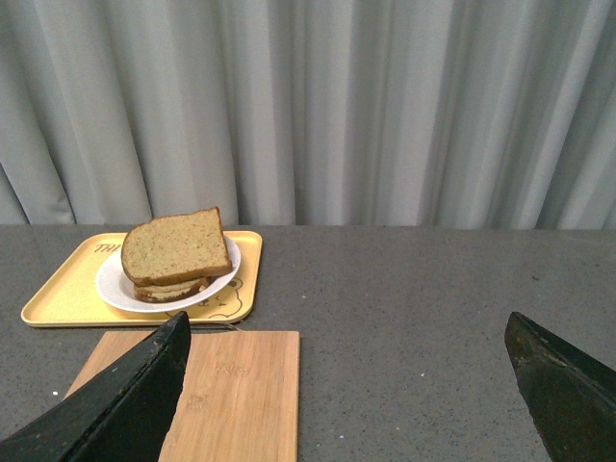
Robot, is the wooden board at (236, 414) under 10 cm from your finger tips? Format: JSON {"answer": false}
